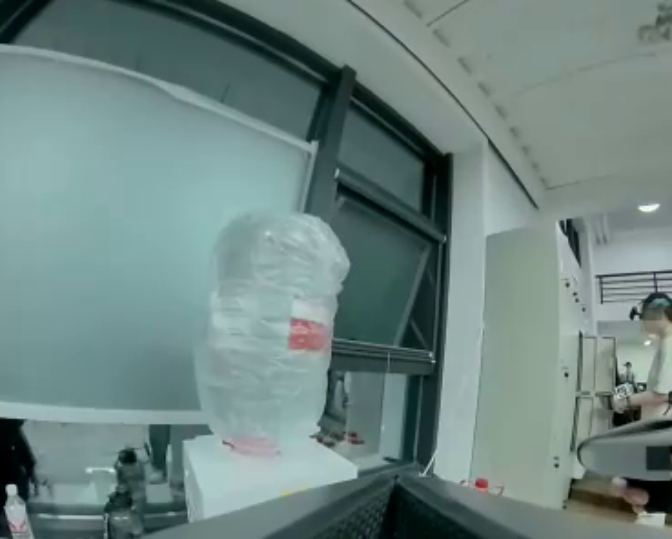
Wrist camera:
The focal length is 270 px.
**Question:** For the log: distance between the surface at (177, 401) and the surface at (605, 412)? (Unit: inches)
**Answer:** 99.8 inches

**Question:** Looking at this photo, what's the depth of the surface at (465, 479)? (Unit: inches)
**Answer:** 42.1 inches

**Question:** Distance of the bottle at (274, 334) from the lens? (Unit: inches)
**Answer:** 18.3 inches

